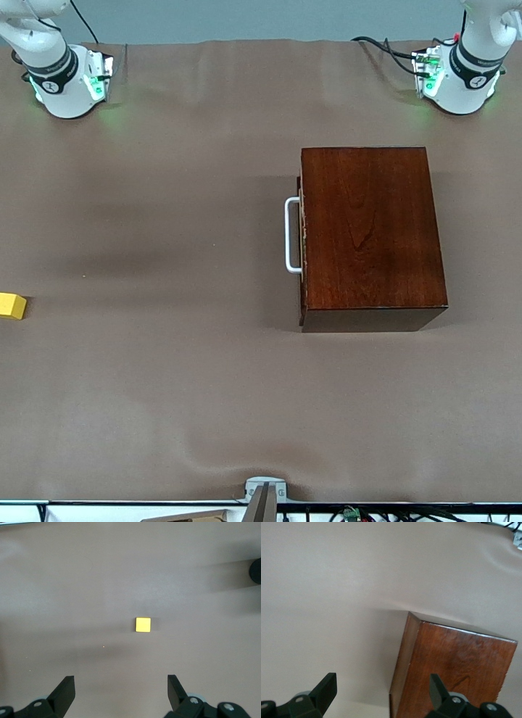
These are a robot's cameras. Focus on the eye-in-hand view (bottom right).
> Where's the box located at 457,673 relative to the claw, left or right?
right
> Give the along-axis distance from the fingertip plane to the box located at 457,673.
23.3 centimetres
